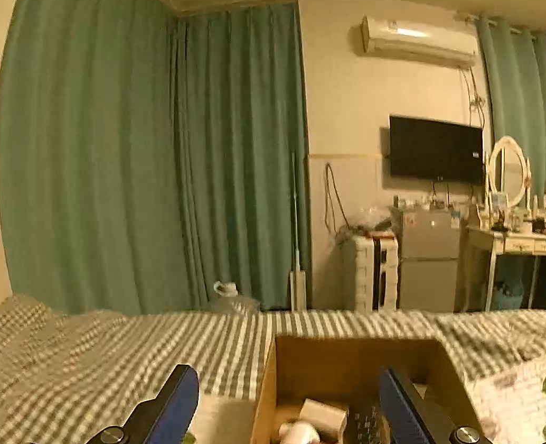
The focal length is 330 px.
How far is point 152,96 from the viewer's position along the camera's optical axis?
1891 millimetres

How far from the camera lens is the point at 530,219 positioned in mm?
1821

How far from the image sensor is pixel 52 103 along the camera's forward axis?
100.2 centimetres

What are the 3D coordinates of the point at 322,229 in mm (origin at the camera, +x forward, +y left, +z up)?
(2265, -348, -47)

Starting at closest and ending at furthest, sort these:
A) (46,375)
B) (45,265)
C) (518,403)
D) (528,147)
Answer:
(518,403)
(46,375)
(45,265)
(528,147)

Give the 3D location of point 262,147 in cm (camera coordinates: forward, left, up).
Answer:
(229.6, 7.6, 53.5)

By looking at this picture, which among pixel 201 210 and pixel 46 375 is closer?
pixel 46 375

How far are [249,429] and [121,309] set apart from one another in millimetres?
1274

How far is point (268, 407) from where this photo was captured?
311mm

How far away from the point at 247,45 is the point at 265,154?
0.883 meters

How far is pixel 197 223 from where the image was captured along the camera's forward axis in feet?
7.746

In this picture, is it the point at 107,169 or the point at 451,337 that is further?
the point at 107,169

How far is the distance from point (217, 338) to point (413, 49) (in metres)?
2.345

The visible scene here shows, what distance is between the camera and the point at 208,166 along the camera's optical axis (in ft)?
7.680

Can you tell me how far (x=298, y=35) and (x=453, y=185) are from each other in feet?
5.195

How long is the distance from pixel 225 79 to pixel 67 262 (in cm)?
174.5

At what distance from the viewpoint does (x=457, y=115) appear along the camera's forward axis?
81.38 inches

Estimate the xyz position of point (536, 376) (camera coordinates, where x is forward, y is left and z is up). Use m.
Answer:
(0.345, -0.422, -0.219)

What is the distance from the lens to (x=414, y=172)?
6.880 feet

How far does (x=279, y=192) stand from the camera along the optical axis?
2.320m

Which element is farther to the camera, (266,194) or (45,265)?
(266,194)

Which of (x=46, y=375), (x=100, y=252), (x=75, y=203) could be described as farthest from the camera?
(x=100, y=252)

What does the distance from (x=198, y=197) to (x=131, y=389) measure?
2048 mm
